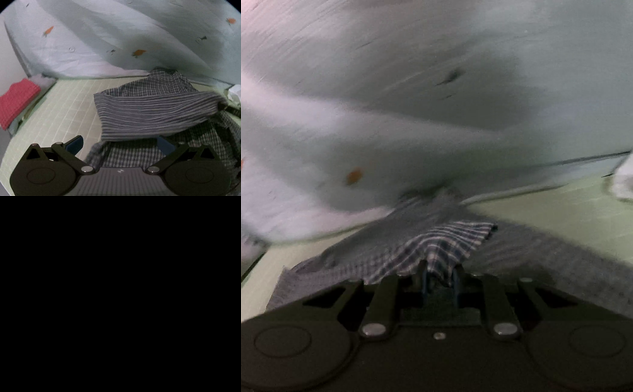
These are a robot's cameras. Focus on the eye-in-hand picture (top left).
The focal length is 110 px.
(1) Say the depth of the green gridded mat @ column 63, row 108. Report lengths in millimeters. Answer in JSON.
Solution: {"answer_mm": 385}
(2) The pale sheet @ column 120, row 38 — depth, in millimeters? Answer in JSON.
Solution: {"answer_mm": 411}
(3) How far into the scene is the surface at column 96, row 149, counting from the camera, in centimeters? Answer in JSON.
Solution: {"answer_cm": 25.7}
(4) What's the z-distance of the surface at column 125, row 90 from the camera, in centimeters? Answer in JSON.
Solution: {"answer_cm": 41.0}
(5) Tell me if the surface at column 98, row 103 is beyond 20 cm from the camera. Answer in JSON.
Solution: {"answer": true}
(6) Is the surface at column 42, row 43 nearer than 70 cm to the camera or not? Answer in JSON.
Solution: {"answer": true}
